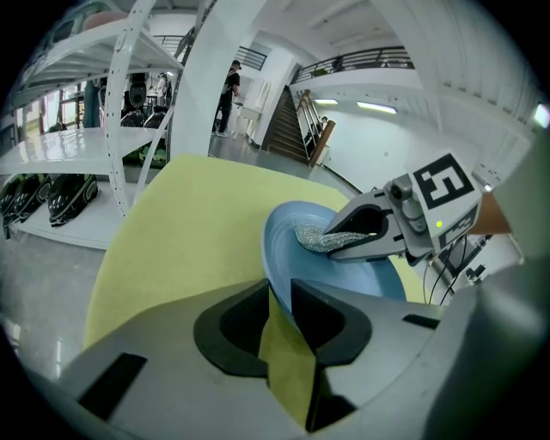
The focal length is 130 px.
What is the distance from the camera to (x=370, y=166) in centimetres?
285.1

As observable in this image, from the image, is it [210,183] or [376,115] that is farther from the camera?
[376,115]

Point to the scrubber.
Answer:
[310, 237]

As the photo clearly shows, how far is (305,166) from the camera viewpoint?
9.821 ft

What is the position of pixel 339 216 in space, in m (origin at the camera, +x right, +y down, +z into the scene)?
(0.096, -0.003, 0.191)

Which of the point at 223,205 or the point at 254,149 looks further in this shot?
the point at 254,149

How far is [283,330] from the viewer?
0.100 meters

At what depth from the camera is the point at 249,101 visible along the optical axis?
2.762 m

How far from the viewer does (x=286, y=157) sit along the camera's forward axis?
2.899 m

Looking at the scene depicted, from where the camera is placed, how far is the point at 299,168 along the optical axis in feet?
8.676

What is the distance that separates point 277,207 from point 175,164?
25.2cm

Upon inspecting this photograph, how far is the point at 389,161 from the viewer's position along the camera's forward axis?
2438 millimetres

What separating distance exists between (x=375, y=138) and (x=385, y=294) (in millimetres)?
4112

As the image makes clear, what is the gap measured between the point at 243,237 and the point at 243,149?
244.1 centimetres

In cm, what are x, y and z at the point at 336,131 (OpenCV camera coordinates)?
(190.8, -280.9, 352.6)

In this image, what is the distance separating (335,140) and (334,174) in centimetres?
112.3

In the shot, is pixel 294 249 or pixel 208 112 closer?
pixel 294 249

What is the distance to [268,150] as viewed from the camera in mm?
2694
